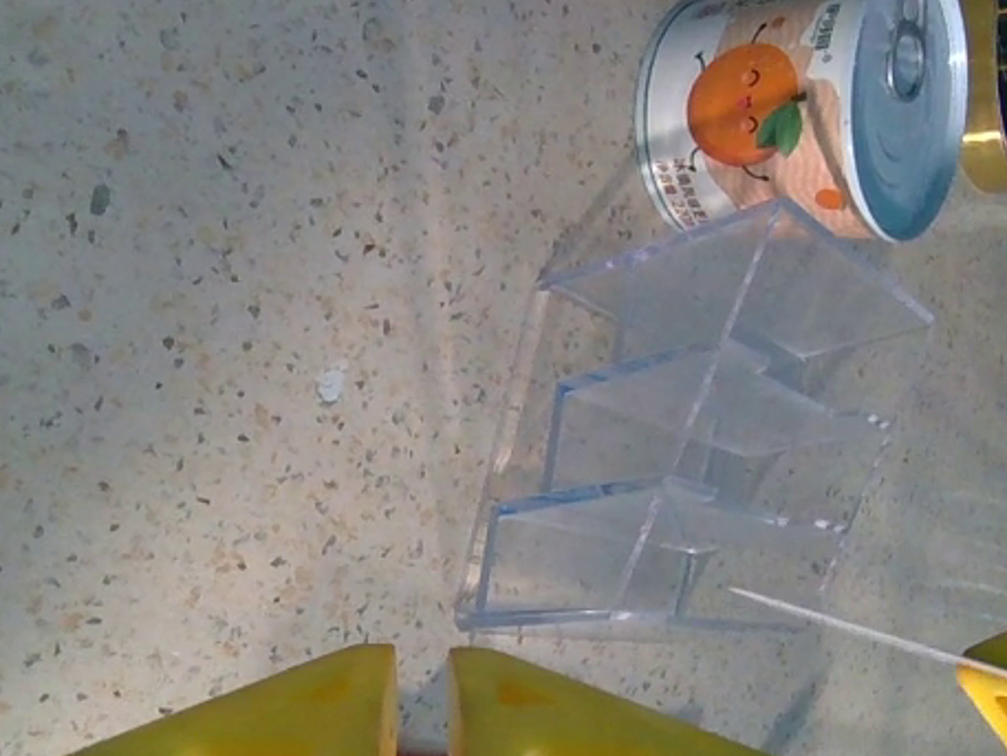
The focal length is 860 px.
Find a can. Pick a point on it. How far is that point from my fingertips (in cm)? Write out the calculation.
Where the fingertips would meet: pixel (421, 693), depth ≈ 9.3 cm
Can: pixel (809, 91), depth ≈ 21.1 cm
Ahead = object depth − fingertip depth = 21.1 − 9.3 = 11.8 cm
Right of the fingertips ≈ 9.8 cm
Down from the fingertips ≈ -10.5 cm
Total distance = √(ahead² + right² + down²) = √(11.8² + 9.8² + (-10.5)²) = 18.6 cm
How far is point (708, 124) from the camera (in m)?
0.23
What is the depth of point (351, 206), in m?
0.19
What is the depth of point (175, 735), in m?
0.07
